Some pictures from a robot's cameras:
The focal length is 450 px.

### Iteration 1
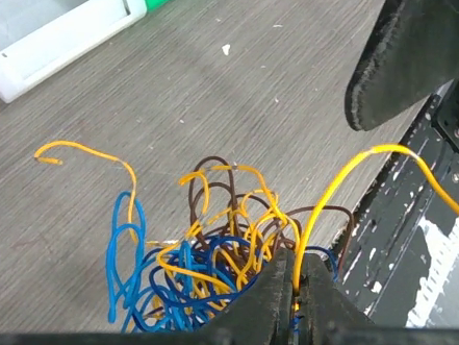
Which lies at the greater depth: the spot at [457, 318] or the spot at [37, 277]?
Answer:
spot at [457, 318]
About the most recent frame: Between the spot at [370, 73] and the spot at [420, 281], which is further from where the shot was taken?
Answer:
spot at [420, 281]

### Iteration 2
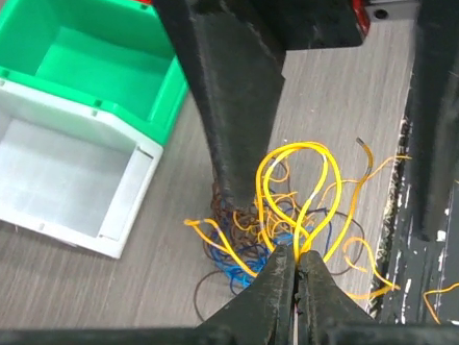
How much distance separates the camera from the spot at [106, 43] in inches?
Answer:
21.7
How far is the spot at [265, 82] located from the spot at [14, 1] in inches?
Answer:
15.2
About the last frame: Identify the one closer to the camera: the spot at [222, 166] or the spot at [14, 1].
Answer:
spot at [222, 166]

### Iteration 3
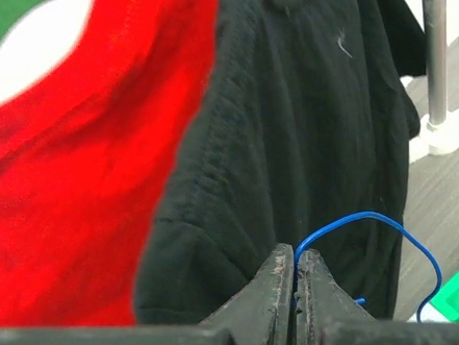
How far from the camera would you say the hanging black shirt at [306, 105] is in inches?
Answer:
11.9
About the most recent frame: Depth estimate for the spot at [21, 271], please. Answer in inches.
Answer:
9.7
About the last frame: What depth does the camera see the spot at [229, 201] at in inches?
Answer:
6.8

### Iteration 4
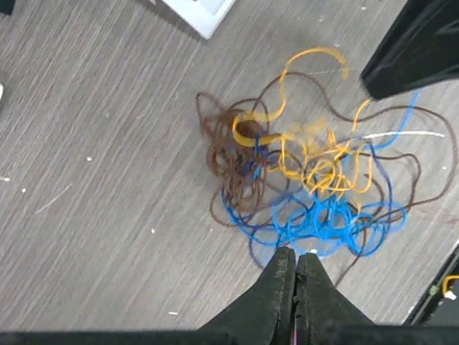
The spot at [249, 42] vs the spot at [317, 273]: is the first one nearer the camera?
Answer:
no
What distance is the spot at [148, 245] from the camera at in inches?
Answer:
14.5
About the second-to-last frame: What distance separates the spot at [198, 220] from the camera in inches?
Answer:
6.2

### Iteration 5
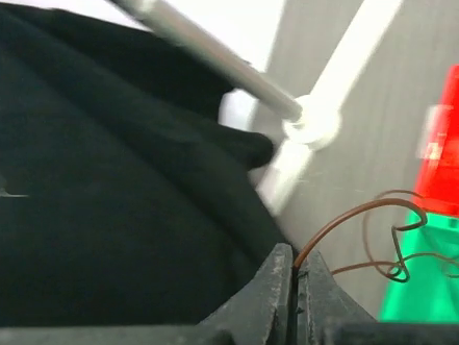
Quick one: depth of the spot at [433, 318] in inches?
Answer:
14.1
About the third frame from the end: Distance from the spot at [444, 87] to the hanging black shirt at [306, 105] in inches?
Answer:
11.5
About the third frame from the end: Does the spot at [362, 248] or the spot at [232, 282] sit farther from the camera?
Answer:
spot at [362, 248]
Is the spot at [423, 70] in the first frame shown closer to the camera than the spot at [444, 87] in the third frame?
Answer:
yes
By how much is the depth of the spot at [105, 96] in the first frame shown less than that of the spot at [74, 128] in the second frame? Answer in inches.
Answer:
4.8
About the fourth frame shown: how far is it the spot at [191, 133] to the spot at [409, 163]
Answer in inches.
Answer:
6.9
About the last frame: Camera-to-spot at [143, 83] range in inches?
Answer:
14.9
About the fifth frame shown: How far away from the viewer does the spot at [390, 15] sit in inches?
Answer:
19.0
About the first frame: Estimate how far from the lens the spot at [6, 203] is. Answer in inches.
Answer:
12.5
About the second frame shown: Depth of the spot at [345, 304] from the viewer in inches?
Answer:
3.5
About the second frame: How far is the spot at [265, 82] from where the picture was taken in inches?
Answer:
7.4
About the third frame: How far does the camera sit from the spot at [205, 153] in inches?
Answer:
6.5
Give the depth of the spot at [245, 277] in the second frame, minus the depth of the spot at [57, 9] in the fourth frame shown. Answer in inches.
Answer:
3.8
